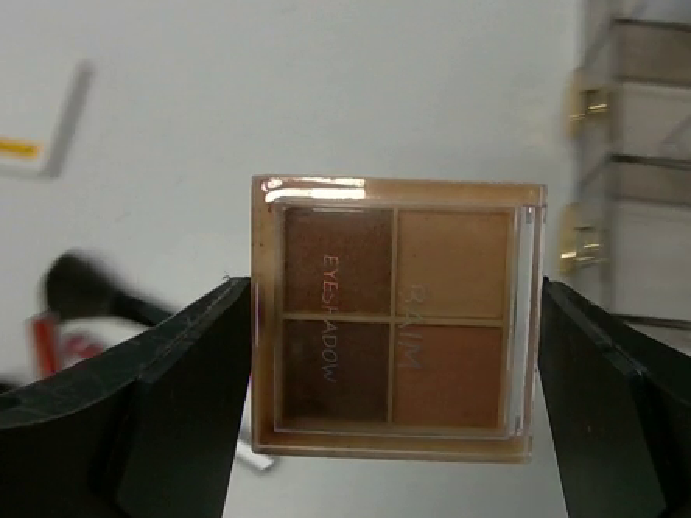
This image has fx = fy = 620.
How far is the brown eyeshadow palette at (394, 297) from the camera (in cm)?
14.9
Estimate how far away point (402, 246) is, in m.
0.15
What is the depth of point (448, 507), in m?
0.31
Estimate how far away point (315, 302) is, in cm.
14.8
